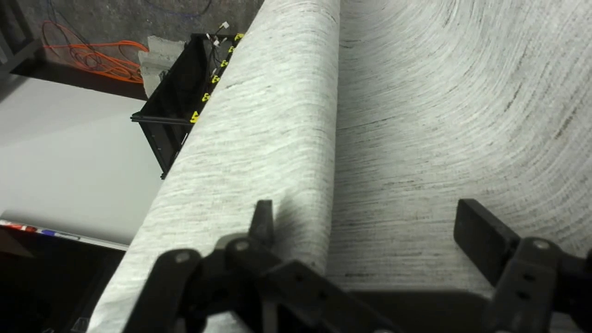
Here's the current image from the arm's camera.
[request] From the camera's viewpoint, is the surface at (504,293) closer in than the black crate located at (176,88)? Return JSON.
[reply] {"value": true}
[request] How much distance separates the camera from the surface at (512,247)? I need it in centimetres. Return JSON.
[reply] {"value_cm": 12.1}
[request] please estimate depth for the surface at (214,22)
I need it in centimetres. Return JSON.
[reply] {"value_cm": 157.7}
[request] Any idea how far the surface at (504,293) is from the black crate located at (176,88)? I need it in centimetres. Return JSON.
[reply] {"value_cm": 155.1}
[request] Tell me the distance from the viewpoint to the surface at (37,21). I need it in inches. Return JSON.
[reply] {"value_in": 68.5}
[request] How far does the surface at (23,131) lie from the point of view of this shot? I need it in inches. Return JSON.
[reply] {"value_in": 62.9}
